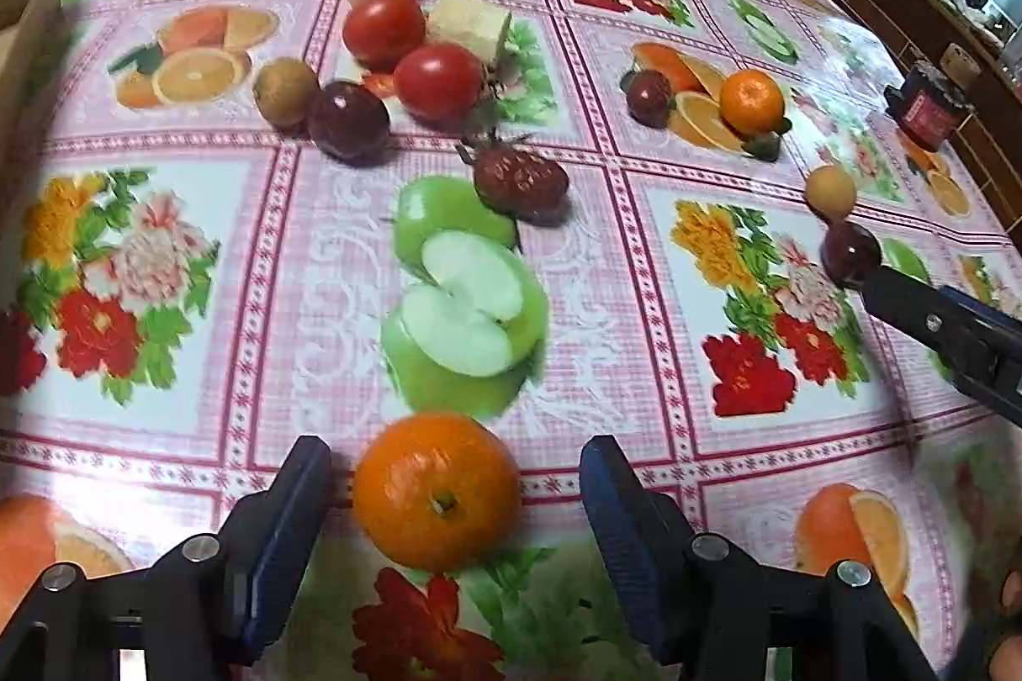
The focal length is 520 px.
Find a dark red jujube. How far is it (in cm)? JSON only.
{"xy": [521, 179], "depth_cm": 15.9}
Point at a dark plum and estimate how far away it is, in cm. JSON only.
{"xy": [348, 120], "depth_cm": 16.0}
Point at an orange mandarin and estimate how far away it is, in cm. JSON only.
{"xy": [436, 490], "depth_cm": 9.7}
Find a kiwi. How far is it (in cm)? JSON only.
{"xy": [285, 91], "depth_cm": 16.2}
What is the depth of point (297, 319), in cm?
14.3
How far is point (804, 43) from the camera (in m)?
0.308
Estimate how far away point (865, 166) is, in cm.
23.9
